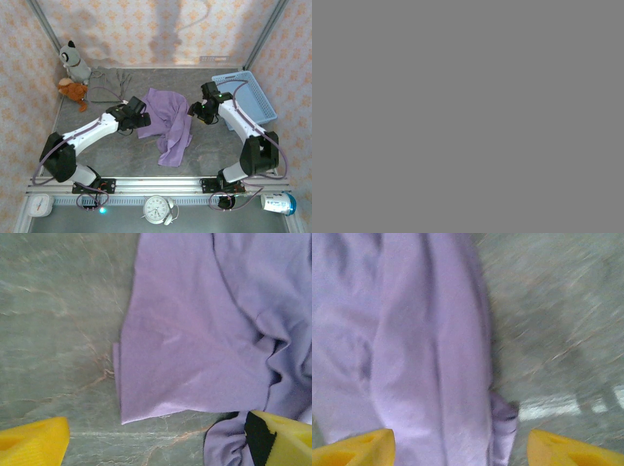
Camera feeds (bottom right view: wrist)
Q1. Would a move to the left bring the gripper in line with the lavender garment at pixel (420, 356)? Return a boolean.
A1. True

